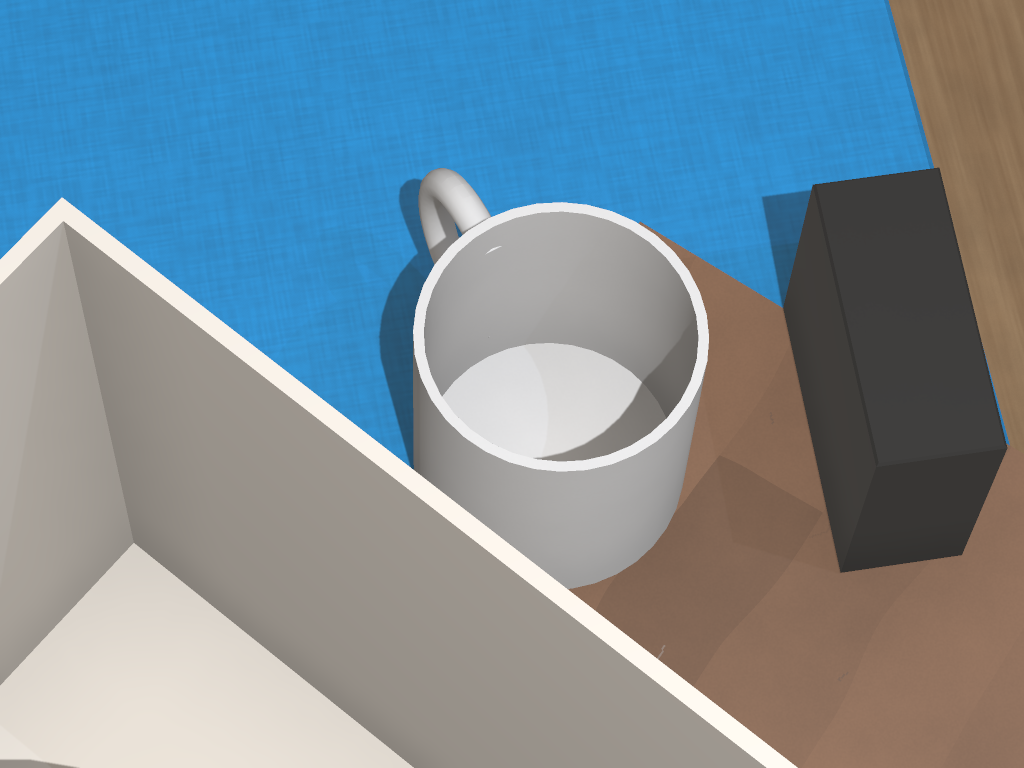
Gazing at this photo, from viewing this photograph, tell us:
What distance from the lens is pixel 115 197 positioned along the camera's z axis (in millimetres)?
1044

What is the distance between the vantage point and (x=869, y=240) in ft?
3.113

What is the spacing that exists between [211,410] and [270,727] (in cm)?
16.9

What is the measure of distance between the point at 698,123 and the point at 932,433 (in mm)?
177

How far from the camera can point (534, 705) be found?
32.82 inches

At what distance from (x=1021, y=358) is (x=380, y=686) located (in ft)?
3.849

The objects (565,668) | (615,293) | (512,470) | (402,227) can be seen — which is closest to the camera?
(565,668)

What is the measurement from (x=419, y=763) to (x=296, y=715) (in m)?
0.041

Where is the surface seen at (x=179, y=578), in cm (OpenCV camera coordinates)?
(-10.0, 5.8, 98.9)

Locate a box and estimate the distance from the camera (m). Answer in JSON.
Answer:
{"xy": [892, 370], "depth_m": 0.932}

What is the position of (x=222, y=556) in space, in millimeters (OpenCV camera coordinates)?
(-82, 49, 934)

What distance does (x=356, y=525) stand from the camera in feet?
2.693

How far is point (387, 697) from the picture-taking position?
0.927 meters

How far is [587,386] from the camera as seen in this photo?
3.339 ft

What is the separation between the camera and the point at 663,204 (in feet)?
3.440

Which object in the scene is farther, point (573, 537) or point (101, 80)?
point (101, 80)

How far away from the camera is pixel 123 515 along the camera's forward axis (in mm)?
970

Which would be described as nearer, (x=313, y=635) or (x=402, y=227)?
(x=313, y=635)
